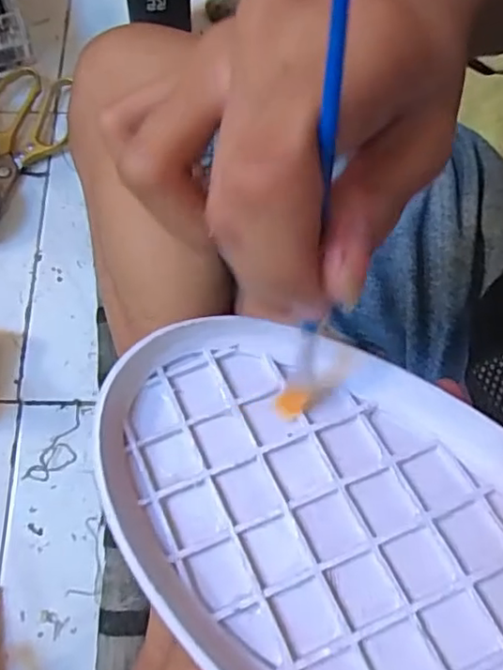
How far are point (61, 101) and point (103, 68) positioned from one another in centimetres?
17.6

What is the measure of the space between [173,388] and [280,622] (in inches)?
2.84

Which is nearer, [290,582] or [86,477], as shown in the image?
[290,582]

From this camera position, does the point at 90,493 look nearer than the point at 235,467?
No

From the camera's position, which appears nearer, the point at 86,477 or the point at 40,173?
the point at 86,477

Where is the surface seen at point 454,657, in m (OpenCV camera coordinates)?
(0.052, 0.082, 0.173)

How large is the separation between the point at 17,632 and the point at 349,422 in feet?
1.258

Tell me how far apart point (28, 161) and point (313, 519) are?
0.484 m

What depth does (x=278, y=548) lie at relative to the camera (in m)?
0.181

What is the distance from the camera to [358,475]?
18.9 centimetres

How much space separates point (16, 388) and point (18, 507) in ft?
0.310

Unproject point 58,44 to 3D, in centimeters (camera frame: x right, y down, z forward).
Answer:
(-21.7, -32.7, 60.6)

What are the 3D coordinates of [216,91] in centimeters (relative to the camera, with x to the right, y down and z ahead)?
(-0.9, -6.5, 14.9)

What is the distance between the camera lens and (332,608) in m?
0.176

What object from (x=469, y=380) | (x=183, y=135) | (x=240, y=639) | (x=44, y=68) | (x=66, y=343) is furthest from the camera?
(x=44, y=68)

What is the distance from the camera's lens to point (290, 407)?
19.4cm

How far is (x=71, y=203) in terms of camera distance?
551 millimetres

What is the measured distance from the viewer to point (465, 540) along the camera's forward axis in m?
0.183

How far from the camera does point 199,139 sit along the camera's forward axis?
14.9 cm

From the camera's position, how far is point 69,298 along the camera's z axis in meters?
0.525

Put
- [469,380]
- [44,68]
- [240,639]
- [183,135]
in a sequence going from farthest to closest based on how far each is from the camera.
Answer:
[44,68] → [469,380] → [240,639] → [183,135]

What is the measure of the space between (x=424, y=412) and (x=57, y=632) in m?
0.384

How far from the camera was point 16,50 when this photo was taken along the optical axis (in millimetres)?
533
